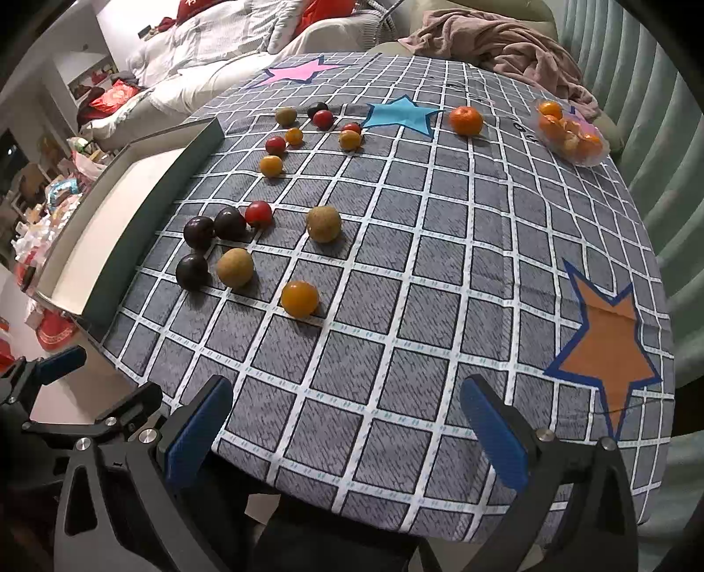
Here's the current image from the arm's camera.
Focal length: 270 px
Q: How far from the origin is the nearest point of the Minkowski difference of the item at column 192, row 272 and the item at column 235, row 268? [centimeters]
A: about 2 cm
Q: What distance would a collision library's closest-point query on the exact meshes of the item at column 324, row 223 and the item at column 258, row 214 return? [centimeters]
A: about 4 cm
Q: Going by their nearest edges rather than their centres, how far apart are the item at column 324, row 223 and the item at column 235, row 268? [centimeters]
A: about 4 cm
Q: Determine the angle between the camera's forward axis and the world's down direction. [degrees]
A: about 29 deg
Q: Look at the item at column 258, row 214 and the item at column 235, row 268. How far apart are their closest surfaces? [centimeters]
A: about 3 cm
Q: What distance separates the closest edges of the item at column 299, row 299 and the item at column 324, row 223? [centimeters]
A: about 4 cm
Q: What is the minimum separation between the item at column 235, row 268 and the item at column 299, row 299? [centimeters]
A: about 3 cm
